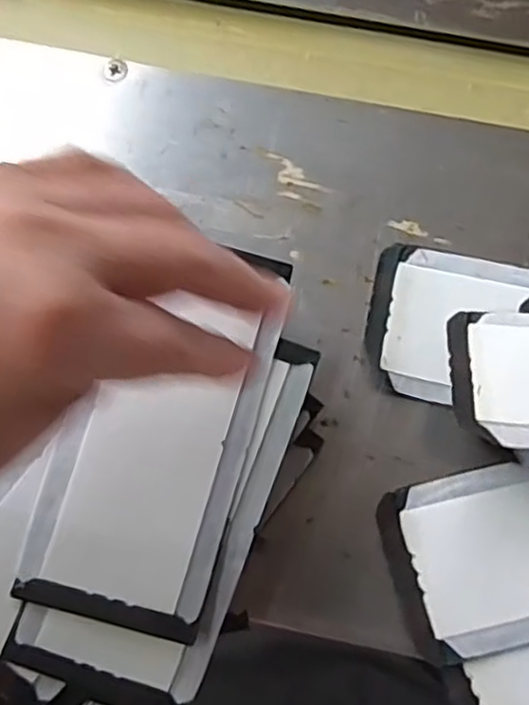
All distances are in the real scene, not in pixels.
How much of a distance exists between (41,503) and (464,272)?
20.5 cm

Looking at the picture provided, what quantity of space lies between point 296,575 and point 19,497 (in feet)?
0.373

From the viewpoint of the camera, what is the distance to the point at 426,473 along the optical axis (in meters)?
0.288

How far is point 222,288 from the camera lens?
0.623ft

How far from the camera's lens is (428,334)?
30.1 centimetres

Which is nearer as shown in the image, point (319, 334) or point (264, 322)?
point (264, 322)

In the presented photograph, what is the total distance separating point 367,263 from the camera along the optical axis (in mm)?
314

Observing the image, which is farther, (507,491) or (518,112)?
(518,112)

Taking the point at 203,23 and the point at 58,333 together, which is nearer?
the point at 58,333

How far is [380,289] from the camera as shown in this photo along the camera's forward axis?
0.310 meters

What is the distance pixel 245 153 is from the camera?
332 millimetres

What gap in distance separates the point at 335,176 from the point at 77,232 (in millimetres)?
191

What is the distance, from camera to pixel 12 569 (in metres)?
0.249

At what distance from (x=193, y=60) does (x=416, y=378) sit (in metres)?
0.191

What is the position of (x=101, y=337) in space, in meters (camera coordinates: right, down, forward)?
(-0.037, -0.003, 0.157)

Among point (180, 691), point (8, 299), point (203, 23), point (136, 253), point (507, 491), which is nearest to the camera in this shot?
point (8, 299)

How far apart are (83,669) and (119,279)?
16.2 cm

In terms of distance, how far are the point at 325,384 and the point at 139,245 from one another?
0.489 feet

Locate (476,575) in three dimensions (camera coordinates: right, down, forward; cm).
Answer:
(8.5, 9.0, 27.1)

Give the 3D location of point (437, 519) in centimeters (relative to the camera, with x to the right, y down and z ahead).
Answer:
(7.2, 7.0, 28.1)

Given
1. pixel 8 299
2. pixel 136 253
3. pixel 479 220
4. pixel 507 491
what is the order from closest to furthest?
pixel 8 299
pixel 136 253
pixel 507 491
pixel 479 220

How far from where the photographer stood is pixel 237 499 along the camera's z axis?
26.1 cm

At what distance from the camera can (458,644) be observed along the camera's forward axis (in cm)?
26.1
